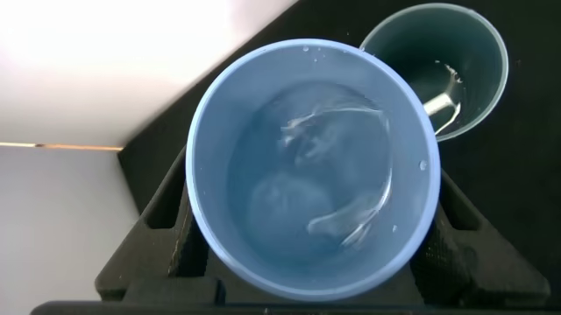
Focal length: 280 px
Q1. Please report the distance between the lens and the teal-green cup at pixel <438, 61>. No need to be exact.
A1. 0.22 meters

Q2. point <382, 52> or point <436, 88> nearer to camera
A2. point <382, 52>

Q3. Depth of point <46, 297> from the viewer? No need to be exact.
A3. 0.26 meters

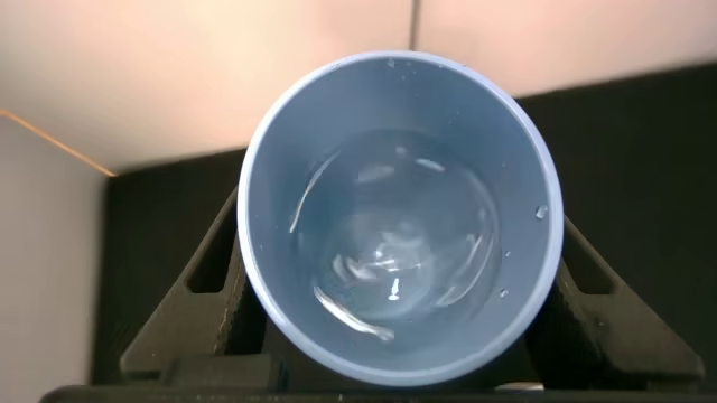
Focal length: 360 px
Q4. Please report the distance between the lens and point <75, 137>. No need to be exact.
A4. 0.40 meters

Q5. point <297, 29> or point <203, 194> nearer to camera
A5. point <297, 29>

Q6. Depth of point <605, 58> from the viewer? No need to be exact.
A6. 0.42 meters

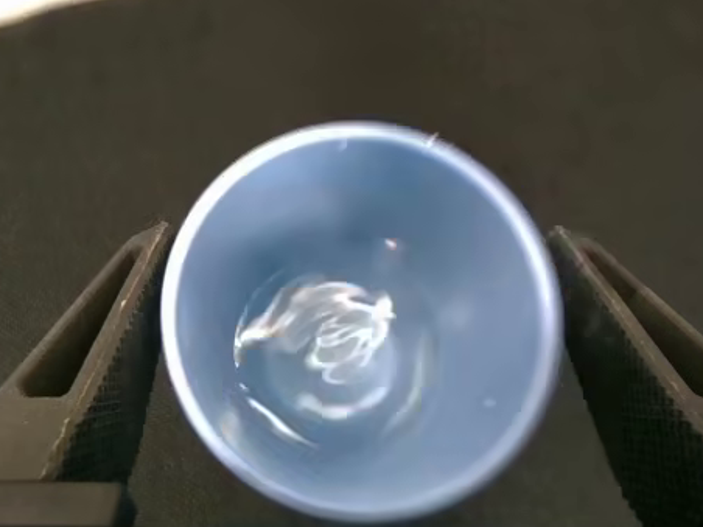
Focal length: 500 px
Q7. Please report the distance between the lens and the light blue cup at pixel <448, 223>. No need to be exact.
A7. 0.11 meters

Q8. point <524, 342> or point <73, 490> nearer to camera
A8. point <73, 490>

Q9. Depth of point <482, 241> from the viewer? No need to be exact.
A9. 0.11 meters

